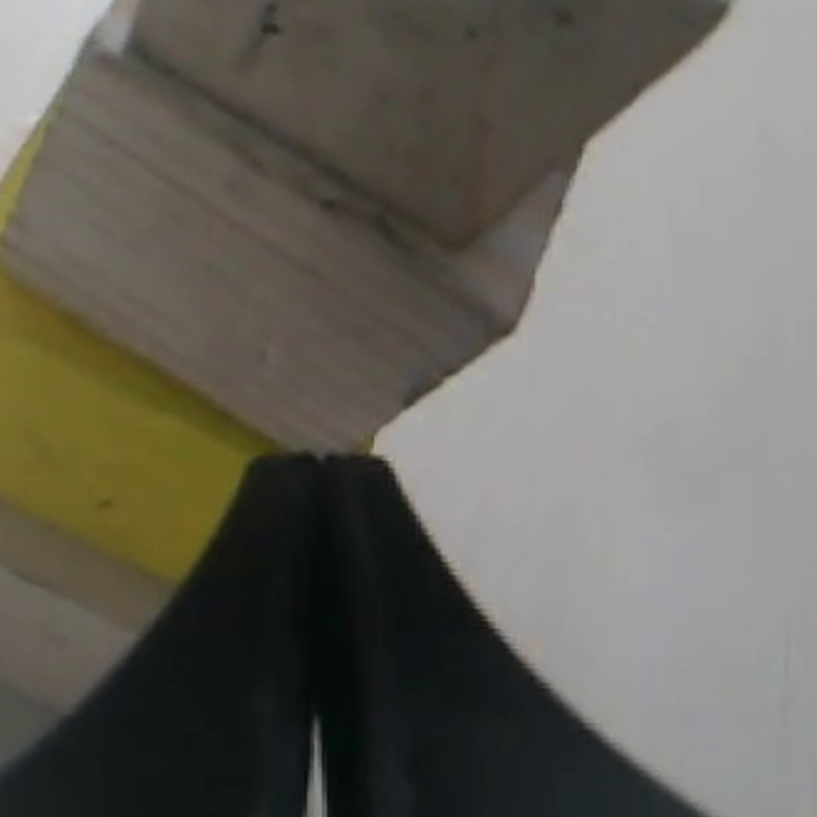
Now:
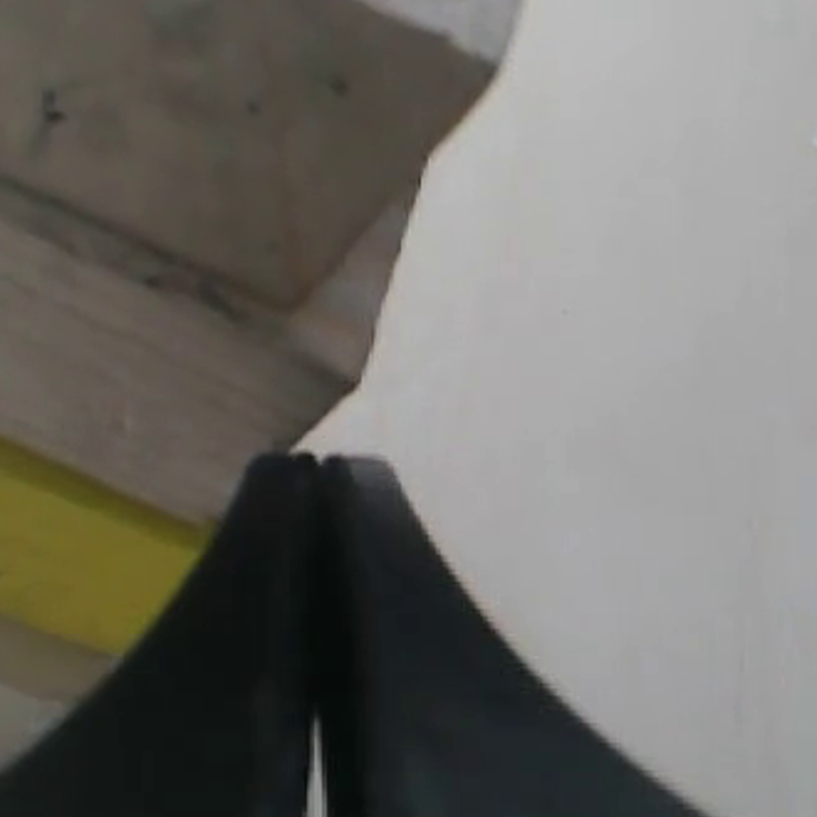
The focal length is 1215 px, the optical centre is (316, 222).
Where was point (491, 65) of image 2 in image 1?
[722, 4]
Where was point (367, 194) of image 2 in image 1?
[567, 129]
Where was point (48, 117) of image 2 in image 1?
[264, 30]
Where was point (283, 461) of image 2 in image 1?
on the gripper
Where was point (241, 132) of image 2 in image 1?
[453, 60]
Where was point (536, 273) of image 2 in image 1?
[604, 267]
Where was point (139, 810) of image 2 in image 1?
on the gripper
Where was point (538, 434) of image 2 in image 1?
[599, 426]
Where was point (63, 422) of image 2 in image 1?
[206, 350]
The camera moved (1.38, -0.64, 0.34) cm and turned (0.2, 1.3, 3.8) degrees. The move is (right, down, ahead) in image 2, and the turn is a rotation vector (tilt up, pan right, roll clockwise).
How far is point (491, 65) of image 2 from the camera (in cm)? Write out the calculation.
Same point in image 1: (722, 4)
Lens distortion: small
Corrected for the turn = (722, 4) rotated by (-0.2, -1.3, -3.8) degrees = (676, -15)
Shift in x = 676 − 491 = 185 px
Pixels from centre = 676 − 316 = 360 px
Depth = (focal length × move right − pixels from centre × move ahead) ÷ shift = (1215 × 1.38 − 360 × 0.34) ÷ 185 = (1676.7 − 122.4) ÷ 185 = 1554.3 ÷ 185 = 8.4 cm
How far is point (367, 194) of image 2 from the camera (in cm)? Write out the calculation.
Same point in image 1: (567, 129)
Lens distortion: small
Corrected for the turn = (567, 129) rotated by (-0.2, -1.3, -3.8) degrees = (532, 118)
Shift in x = 532 − 367 = 165 px
Pixels from centre = 532 − 316 = 216 px
Depth = (focal length × move right − pixels from centre × move ahead) ÷ shift = (1215 × 1.38 − 216 × 0.34) ÷ 165 = (1676.7 − 73.44) ÷ 165 = 1603.26 ÷ 165 = 9.7 cm
